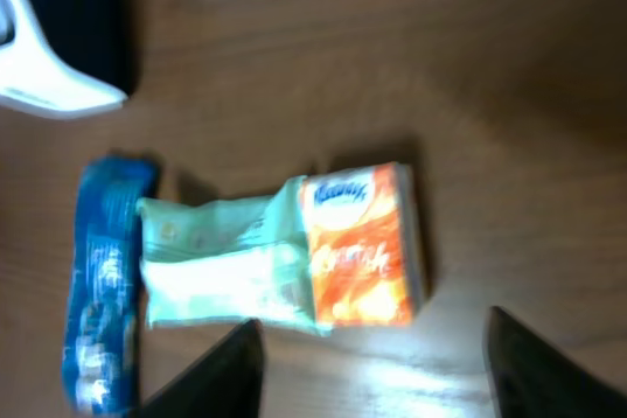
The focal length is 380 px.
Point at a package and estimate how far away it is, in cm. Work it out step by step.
Position in the image: (356, 201)
Opposite edges: (353, 169), (372, 323)
Size in the image = √((372 − 353)² + (323 − 169)²) = 155 px
Real size ≈ 7.2 cm
Distance from the camera = focal length × real size ÷ size in the image = 380 × 7.2 ÷ 155 = 17.7 cm
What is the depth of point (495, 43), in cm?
17.7
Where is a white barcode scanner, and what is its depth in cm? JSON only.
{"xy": [65, 78], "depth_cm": 23.5}
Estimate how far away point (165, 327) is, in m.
0.271
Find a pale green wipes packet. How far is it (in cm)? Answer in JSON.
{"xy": [223, 265], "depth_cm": 20.0}
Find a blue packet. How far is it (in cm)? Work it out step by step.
Position in the image: (99, 370)
Opposite edges: (71, 282), (136, 288)
Size in the image = √((136 − 71)² + (288 − 282)²) = 65 px
Real size ≈ 4.5 cm
Distance from the camera = focal length × real size ÷ size in the image = 380 × 4.5 ÷ 65 = 26.3 cm
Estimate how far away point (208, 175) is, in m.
0.248
